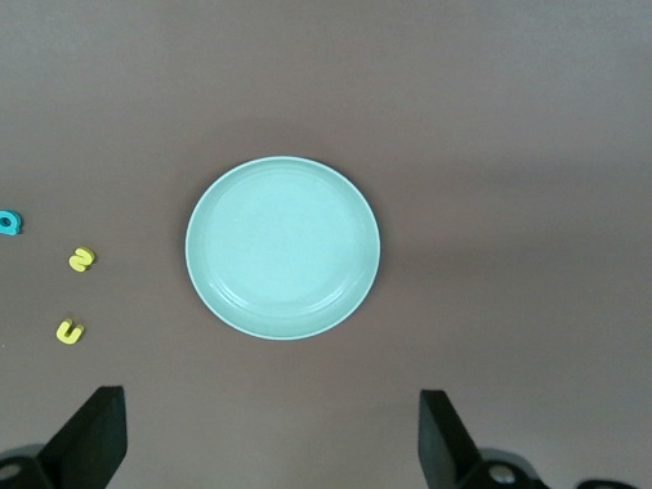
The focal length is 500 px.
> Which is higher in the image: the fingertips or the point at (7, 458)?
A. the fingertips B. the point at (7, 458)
A.
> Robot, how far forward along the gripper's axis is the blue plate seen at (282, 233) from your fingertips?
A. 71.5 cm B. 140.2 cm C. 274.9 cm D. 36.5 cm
D.
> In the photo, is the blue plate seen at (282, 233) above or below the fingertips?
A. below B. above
B.
